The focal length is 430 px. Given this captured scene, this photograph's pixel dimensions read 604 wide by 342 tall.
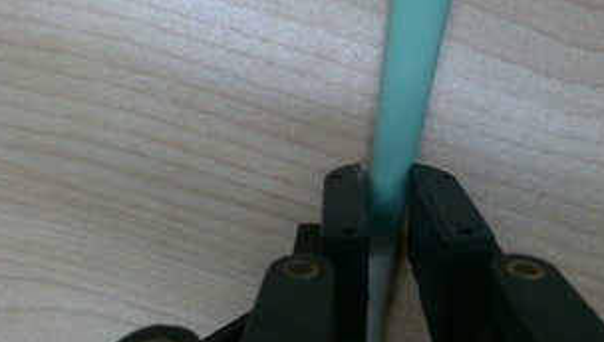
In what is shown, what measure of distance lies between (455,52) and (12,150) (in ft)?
0.38

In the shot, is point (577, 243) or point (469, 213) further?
point (577, 243)

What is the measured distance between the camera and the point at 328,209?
0.08m

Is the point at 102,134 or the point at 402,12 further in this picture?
the point at 102,134

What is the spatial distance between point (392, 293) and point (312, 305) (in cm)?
4.4

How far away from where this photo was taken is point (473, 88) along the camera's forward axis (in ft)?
0.34

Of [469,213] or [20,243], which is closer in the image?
[469,213]

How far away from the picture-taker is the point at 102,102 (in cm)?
11.6

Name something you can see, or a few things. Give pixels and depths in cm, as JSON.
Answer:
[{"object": "slim mint-green handle", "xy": [414, 54], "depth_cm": 8.3}]

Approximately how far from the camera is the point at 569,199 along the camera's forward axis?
0.10 m

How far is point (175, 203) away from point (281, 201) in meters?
0.03

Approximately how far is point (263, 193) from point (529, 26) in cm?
7.9

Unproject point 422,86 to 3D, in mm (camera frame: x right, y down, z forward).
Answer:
(24, -17, 84)

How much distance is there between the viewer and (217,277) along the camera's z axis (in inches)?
4.66

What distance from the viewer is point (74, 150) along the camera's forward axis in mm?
119

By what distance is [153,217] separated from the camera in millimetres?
118

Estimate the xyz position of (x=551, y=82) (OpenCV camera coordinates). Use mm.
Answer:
(63, -22, 102)

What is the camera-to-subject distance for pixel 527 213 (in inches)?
4.21
